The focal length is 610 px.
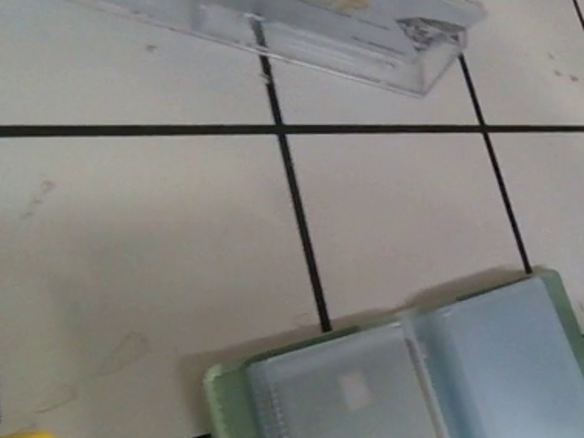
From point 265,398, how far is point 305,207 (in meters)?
0.070

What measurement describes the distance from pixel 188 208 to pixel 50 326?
0.178 ft

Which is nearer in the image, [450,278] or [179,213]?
[179,213]

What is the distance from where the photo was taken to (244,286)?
0.199 metres

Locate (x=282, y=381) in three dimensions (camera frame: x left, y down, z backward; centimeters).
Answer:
(0.3, 4.8, -18.1)

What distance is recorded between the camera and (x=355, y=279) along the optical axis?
21.6cm

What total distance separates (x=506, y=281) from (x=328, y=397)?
3.96 inches

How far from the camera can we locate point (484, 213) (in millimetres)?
250

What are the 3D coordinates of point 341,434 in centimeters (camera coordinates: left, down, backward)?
(-1.5, 6.5, -18.1)

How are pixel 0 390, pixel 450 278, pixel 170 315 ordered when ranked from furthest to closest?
pixel 450 278, pixel 170 315, pixel 0 390

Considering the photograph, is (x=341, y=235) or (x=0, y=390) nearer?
(x=0, y=390)

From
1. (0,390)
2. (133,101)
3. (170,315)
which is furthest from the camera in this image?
(133,101)

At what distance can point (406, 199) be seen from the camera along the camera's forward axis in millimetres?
237

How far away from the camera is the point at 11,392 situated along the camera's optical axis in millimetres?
165

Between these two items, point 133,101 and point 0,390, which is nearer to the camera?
point 0,390

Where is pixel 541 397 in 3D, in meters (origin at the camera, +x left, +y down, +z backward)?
(-0.092, 0.066, -0.214)

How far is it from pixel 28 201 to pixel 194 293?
0.178 ft

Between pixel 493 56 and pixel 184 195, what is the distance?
17.2 cm

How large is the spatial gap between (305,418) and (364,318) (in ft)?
0.151

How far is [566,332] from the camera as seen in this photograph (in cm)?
23.6

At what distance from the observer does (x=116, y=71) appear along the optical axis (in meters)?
0.209

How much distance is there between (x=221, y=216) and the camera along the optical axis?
20.5 cm

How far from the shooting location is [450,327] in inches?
8.21
